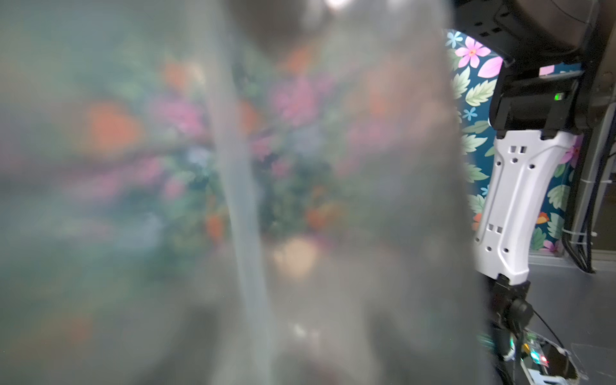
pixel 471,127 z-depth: 0.548 m
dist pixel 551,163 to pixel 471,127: 0.336 m
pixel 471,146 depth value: 0.560 m
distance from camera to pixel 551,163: 0.265 m
